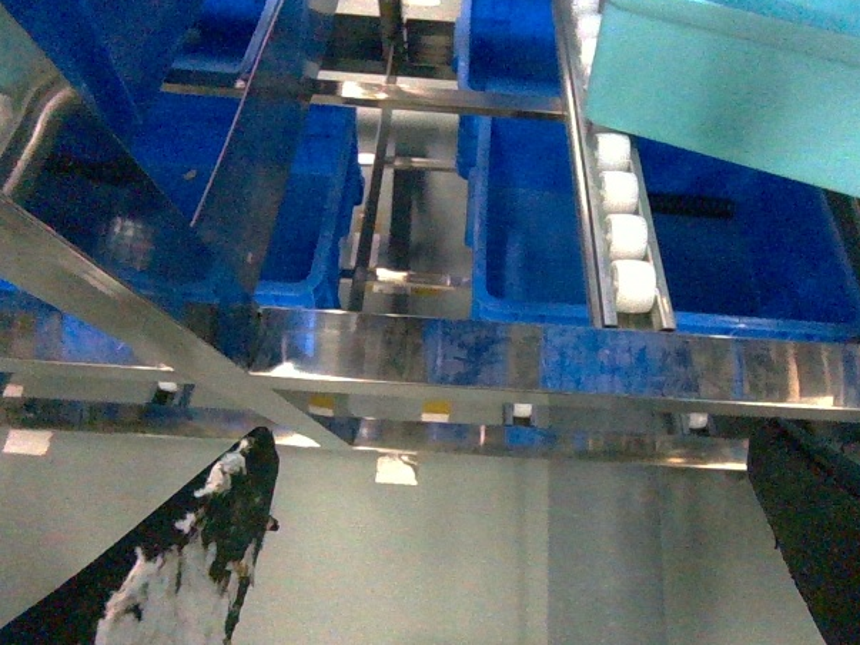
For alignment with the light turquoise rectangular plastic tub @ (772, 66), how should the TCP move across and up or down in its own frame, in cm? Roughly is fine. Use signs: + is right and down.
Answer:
[+16, -3]
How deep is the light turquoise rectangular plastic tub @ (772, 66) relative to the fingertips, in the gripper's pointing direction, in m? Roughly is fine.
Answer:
0.27
